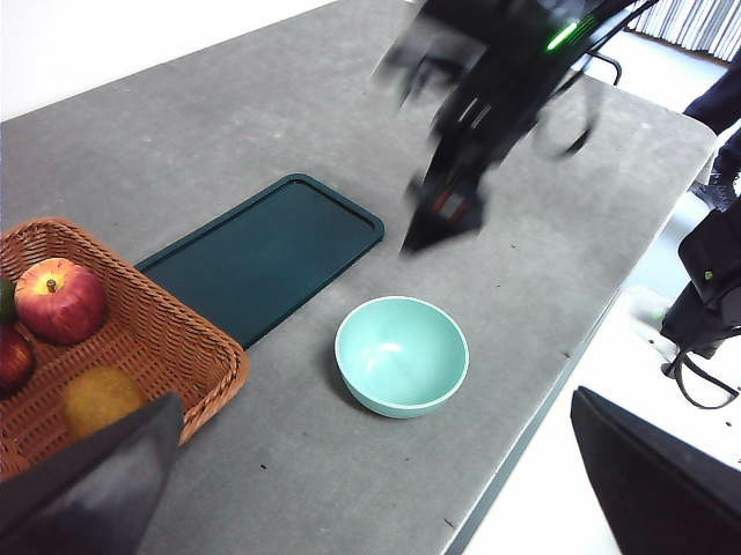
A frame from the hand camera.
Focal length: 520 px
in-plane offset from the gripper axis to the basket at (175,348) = left: 18.5 cm / down: 15.6 cm
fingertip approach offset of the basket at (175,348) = 31.9 cm
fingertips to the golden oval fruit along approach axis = 24.5 cm
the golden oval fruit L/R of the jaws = left
